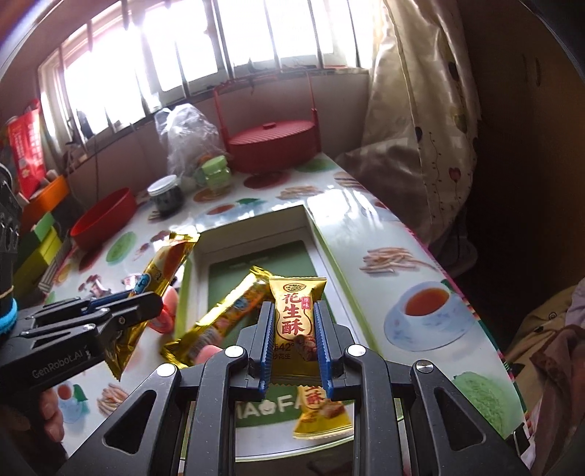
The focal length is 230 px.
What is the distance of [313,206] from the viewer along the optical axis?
32.8 cm

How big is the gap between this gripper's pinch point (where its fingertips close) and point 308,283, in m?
0.022

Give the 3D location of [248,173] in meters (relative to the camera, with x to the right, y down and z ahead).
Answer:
(-0.097, -0.169, 0.479)

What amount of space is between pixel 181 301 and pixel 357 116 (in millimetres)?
734

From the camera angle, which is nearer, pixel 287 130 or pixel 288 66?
pixel 287 130

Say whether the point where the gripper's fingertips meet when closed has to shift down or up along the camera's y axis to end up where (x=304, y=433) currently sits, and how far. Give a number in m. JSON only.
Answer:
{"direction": "down", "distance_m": 0.084}

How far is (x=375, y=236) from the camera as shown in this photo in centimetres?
25.5

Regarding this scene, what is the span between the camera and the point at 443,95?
379 millimetres

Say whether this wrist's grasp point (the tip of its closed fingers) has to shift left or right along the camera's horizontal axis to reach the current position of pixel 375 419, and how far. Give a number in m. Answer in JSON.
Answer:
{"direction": "right", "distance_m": 0.022}

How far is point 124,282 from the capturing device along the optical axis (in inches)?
10.67

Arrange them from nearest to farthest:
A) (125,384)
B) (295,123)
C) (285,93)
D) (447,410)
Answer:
(447,410) → (125,384) → (295,123) → (285,93)

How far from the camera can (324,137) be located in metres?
0.654

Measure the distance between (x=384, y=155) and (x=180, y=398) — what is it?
65.3 cm

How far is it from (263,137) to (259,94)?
0.239m

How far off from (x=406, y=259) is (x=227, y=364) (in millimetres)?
211

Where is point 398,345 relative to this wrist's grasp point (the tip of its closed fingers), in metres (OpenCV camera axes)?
(0.086, 0.041, 0.027)

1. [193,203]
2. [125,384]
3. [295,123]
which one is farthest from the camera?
[295,123]

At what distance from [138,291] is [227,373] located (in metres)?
0.115

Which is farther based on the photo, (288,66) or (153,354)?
(288,66)

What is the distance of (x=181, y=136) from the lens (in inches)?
16.60

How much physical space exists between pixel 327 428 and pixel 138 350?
0.680 ft

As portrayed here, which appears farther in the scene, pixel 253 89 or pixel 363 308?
pixel 253 89

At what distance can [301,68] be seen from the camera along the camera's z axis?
1.733ft

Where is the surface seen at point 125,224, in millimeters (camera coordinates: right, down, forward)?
(-399, -60, 431)

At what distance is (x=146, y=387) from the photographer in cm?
5.3

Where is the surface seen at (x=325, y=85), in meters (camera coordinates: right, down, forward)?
(0.107, -0.511, 0.560)

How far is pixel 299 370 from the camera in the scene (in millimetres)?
99
